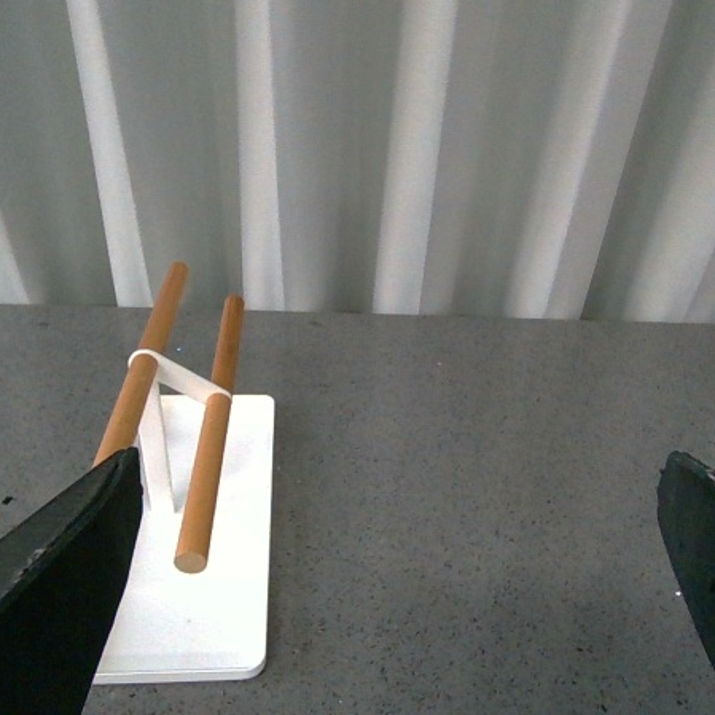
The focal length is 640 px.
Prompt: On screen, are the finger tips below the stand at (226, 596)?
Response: No.

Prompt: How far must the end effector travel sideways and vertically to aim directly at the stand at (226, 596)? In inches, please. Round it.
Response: Relative to where the gripper currently aims, the stand at (226, 596) lies 3 inches to the left and 10 inches down.

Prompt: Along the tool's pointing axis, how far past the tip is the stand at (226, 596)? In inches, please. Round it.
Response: Along the gripper's pointing direction, the stand at (226, 596) lies ahead of the fingertips by 7 inches.

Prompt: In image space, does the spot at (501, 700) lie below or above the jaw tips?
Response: The spot at (501, 700) appears below the jaw tips in the camera image.

